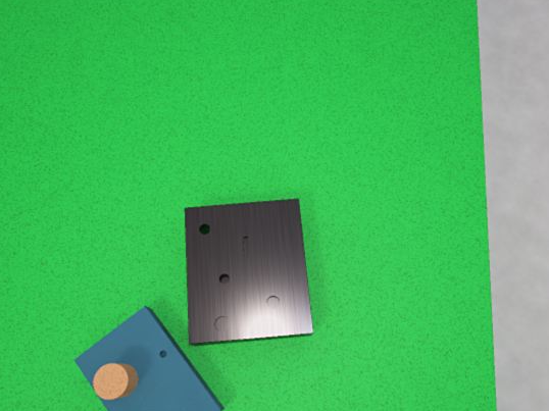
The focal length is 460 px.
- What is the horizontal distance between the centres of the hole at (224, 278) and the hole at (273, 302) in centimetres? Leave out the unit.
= 5
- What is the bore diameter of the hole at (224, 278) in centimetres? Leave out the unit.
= 1
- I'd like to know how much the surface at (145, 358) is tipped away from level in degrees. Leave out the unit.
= 0
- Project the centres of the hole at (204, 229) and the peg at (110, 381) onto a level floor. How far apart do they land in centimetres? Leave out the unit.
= 15
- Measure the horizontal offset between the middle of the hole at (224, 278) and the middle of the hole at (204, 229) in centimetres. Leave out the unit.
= 5
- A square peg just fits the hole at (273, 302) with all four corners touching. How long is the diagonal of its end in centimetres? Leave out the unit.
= 1
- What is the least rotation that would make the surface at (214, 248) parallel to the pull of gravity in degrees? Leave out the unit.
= 90
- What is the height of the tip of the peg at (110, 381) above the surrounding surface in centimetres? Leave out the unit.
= 3
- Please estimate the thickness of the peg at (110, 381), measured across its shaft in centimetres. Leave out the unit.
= 3
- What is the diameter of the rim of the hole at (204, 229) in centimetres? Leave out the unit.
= 1
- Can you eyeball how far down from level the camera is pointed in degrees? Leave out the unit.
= 70
